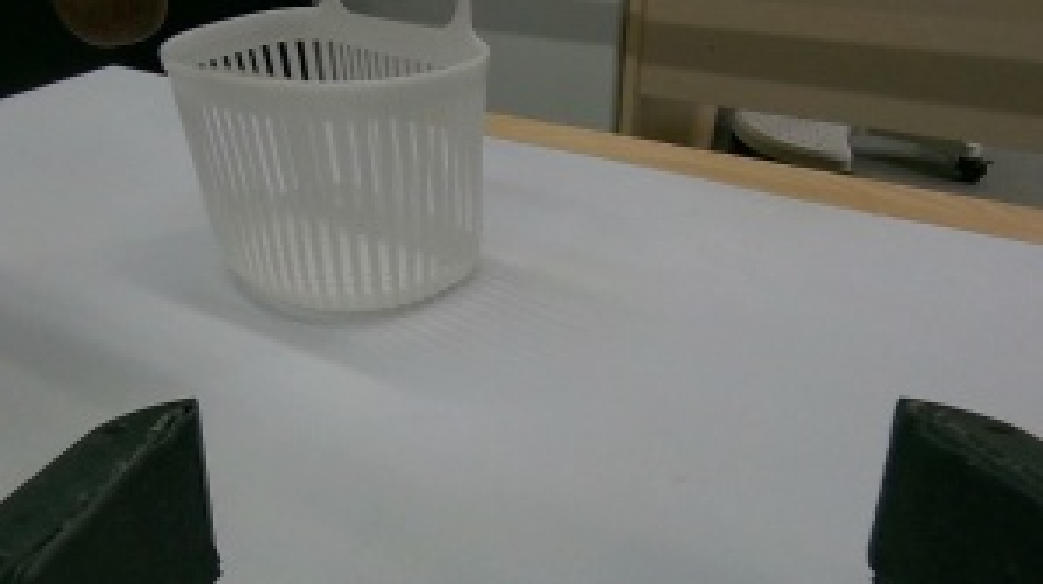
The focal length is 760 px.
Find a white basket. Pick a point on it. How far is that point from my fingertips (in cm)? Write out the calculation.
Where the fingertips would meet: at (534, 442), depth ≈ 11.2 cm
White basket: at (330, 159), depth ≈ 27.1 cm
Ahead = object depth - fingertip depth = 27.1 - 11.2 = 15.9 cm
Right of the fingertips ≈ -6.0 cm
Down from the fingertips ≈ -9.0 cm
Total distance = sqrt(ahead^2 + right^2 + down^2) = sqrt(15.9^2 + (-6.0)^2 + (-9.0)^2) = 19.2 cm
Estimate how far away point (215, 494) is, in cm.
23.9
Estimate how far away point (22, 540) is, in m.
0.063
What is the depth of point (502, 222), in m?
0.387
